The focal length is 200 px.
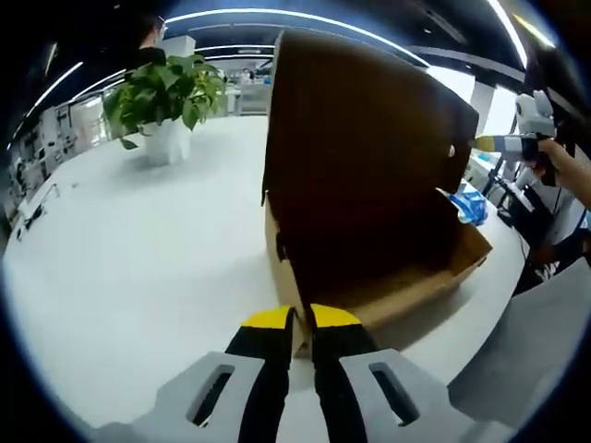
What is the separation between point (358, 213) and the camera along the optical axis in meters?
0.258

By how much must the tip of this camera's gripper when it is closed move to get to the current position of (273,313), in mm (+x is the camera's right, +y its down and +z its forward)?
(-14, 2, -24)

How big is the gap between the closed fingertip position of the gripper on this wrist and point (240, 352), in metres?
0.065

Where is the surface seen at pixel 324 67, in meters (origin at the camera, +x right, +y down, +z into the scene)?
(0.019, -0.129, 0.128)

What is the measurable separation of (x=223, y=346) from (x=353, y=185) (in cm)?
22.9

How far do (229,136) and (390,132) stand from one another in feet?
1.973

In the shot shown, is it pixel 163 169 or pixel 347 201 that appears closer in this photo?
pixel 347 201

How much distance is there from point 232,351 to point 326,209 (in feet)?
0.640

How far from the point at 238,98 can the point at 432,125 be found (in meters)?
3.076

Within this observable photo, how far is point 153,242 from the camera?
0.233m

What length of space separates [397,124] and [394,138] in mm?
19

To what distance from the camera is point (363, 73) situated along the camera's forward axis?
5.44 inches

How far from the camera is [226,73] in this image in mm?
4452

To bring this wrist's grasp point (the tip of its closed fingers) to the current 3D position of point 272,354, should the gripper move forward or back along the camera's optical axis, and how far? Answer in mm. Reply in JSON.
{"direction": "back", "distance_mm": 60}

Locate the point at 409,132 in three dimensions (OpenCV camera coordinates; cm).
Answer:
(13.0, -10.6, 19.4)

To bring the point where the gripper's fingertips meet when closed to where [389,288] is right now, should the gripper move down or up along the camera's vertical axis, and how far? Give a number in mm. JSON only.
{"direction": "down", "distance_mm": 33}

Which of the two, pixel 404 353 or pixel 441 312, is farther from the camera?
pixel 441 312

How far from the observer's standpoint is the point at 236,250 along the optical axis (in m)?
0.250

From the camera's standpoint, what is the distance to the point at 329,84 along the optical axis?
0.140 metres

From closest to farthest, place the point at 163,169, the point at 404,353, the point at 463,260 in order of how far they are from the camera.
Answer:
the point at 404,353 < the point at 463,260 < the point at 163,169

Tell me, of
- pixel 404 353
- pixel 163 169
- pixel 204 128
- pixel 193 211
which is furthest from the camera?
pixel 204 128

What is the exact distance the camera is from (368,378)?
0.045 metres

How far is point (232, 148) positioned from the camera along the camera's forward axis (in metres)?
0.529

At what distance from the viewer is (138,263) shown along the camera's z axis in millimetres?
199

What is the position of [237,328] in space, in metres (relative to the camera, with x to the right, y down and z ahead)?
(-0.067, 0.111, 0.171)

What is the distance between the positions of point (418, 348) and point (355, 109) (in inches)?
10.74

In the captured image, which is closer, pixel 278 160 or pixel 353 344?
pixel 353 344
